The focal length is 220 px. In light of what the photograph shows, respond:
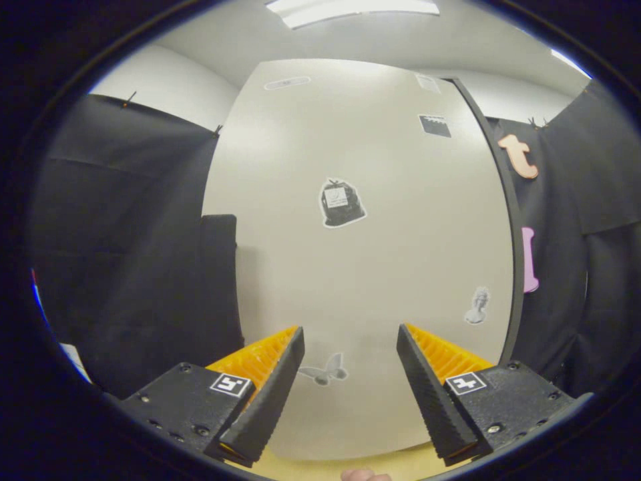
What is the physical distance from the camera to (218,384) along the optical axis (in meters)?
0.058

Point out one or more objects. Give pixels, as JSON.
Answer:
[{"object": "open cabinet door", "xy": [371, 267]}]

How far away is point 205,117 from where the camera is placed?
1061mm

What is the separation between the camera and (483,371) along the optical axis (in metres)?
0.054

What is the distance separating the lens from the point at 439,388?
0.057 m

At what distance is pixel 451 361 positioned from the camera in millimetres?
75

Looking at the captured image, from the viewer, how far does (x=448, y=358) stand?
0.079 metres

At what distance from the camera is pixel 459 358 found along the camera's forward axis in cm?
7.5

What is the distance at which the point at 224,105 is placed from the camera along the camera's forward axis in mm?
1104
